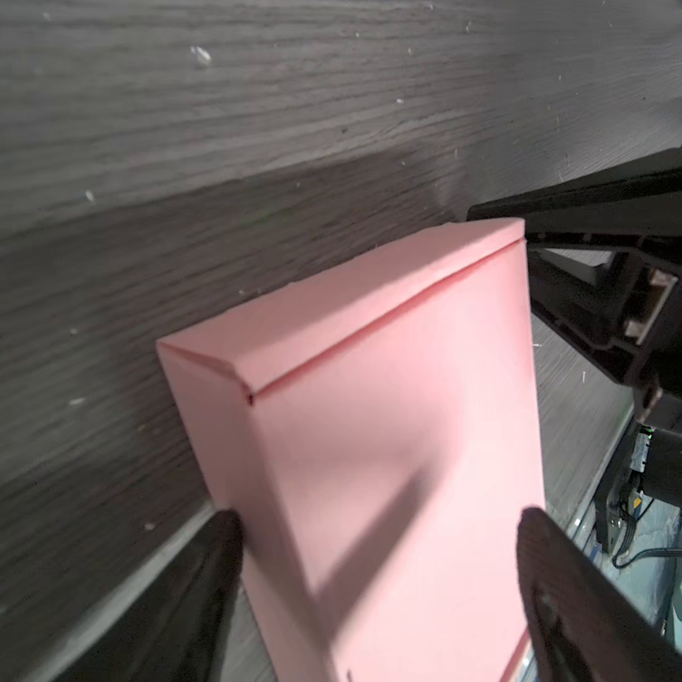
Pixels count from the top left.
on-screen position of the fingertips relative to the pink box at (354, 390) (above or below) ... below
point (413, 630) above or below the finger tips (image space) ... below
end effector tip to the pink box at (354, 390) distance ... 3.5 cm
